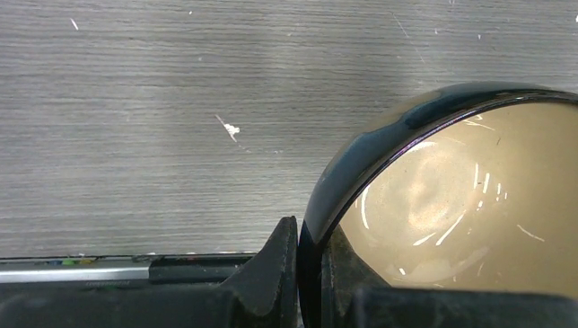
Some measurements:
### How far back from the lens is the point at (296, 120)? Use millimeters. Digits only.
292

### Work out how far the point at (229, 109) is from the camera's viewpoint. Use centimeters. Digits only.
29

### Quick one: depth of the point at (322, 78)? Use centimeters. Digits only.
29

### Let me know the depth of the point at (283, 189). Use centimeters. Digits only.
30

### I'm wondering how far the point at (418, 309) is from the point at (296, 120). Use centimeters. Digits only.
26

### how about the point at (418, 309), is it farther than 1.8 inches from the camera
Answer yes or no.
no

